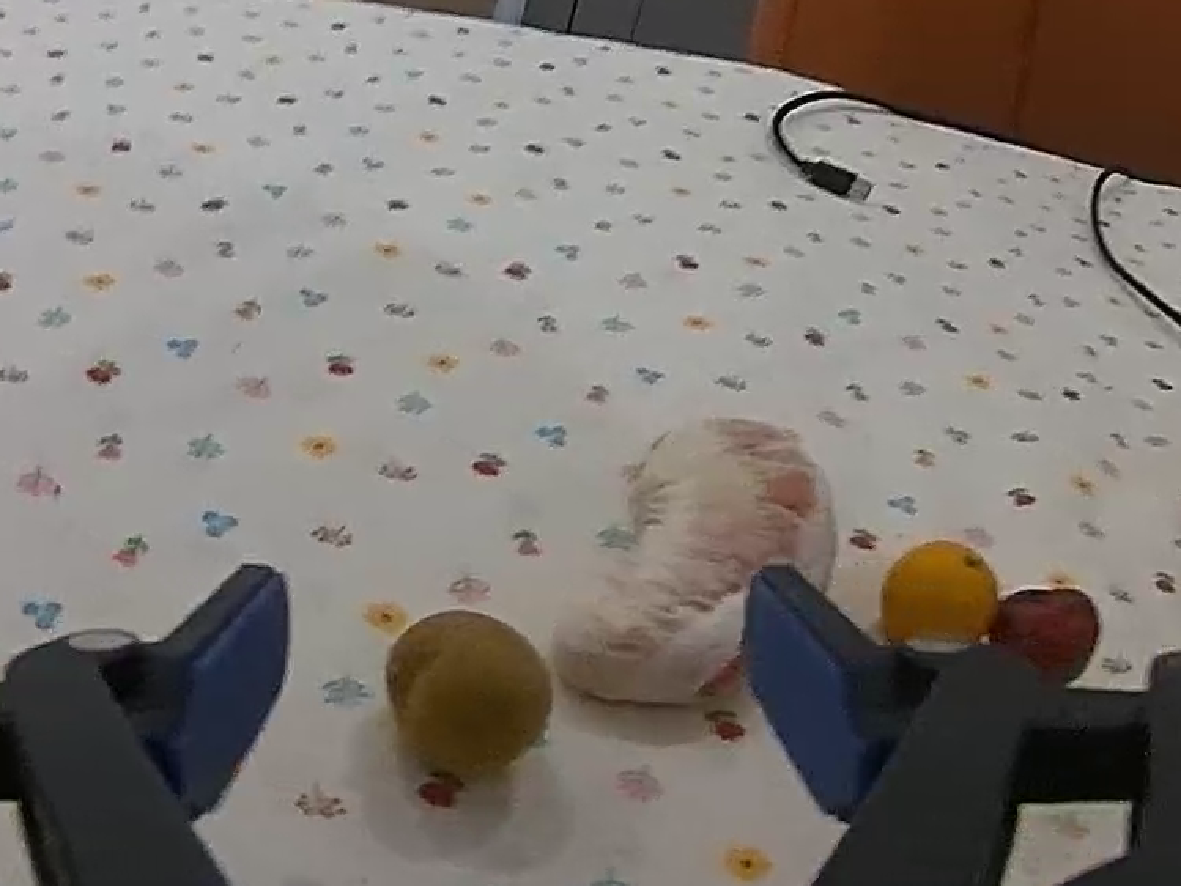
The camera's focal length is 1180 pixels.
Shifting the small red round fruit seen at (x=1044, y=623) which way, left or right in the camera view, would widen the horizontal gap between it and the dull yellow-green round fruit seen at (x=466, y=690)?
=> right
Would moving the gripper rightward in the image take it from the small red round fruit seen at (x=1044, y=623) toward the dull yellow-green round fruit seen at (x=466, y=690)?
=> no
